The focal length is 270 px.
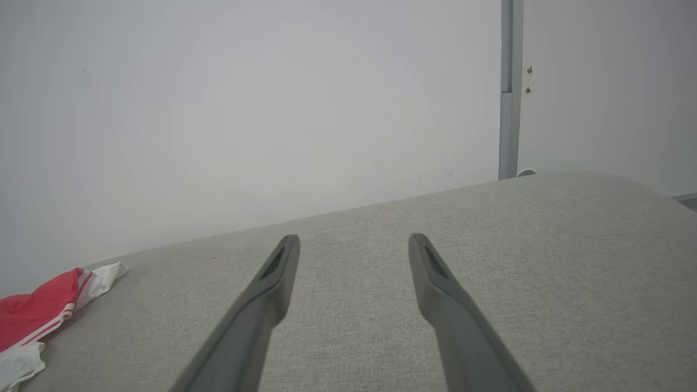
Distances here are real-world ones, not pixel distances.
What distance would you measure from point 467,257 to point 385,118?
0.331 metres

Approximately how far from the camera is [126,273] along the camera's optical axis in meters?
0.459

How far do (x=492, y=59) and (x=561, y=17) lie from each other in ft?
0.482

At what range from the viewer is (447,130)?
537mm

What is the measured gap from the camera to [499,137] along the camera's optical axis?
0.544 meters

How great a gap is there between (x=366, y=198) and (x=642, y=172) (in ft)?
2.104

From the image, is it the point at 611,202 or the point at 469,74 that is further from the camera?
the point at 469,74

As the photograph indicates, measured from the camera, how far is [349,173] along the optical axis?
0.577 meters

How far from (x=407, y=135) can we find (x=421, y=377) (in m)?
0.434

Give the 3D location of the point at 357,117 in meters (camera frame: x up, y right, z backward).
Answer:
(0.152, 0.023, -0.525)

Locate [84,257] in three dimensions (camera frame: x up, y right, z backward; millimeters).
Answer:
(-161, -670, -671)

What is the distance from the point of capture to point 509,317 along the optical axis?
21.5 centimetres

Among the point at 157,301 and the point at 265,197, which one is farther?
the point at 265,197

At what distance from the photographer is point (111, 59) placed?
0.461m

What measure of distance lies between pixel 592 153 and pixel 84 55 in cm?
102.4

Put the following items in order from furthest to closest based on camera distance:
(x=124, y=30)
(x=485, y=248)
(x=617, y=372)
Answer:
(x=124, y=30) → (x=485, y=248) → (x=617, y=372)

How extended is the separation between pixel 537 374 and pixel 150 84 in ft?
2.196

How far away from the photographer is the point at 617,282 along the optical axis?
21.7 cm

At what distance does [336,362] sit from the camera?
0.716 ft

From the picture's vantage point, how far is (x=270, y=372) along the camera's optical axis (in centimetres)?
22.5

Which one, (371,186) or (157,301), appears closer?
(157,301)

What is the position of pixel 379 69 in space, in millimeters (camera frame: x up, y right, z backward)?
(228, 61, -487)

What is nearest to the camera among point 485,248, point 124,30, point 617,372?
point 617,372
